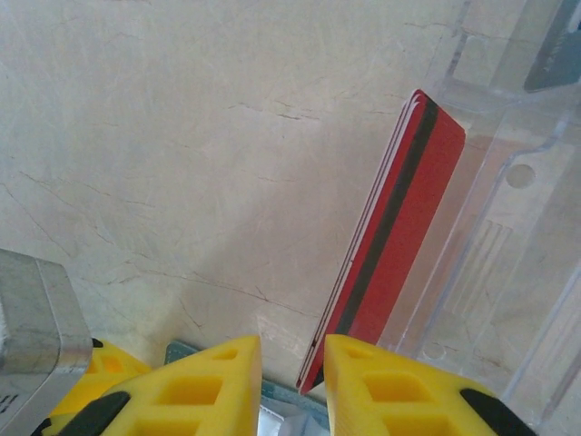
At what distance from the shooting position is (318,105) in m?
0.14

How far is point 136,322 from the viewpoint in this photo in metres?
0.19

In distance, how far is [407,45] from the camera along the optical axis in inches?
5.08

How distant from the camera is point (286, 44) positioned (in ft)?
0.47

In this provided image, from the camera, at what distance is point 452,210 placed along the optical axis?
132 mm

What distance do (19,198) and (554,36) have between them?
0.841 feet

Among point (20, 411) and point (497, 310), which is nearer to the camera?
point (20, 411)

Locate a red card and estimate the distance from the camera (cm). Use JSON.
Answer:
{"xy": [399, 200], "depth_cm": 10.0}

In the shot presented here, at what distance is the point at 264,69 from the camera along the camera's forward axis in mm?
146

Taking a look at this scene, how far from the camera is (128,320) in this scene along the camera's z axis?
0.19m

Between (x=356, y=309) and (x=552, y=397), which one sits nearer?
(x=356, y=309)

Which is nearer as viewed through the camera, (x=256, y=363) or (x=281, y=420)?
(x=256, y=363)

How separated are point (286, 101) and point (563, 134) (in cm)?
9.9

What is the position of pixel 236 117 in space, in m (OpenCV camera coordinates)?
(-0.021, -0.044, 0.153)

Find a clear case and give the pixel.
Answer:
(508, 227)

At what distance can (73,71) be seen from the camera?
0.575 feet

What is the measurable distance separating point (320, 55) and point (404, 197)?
0.236 feet

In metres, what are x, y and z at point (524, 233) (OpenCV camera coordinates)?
(0.085, 0.005, 0.126)

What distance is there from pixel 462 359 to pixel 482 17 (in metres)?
0.12
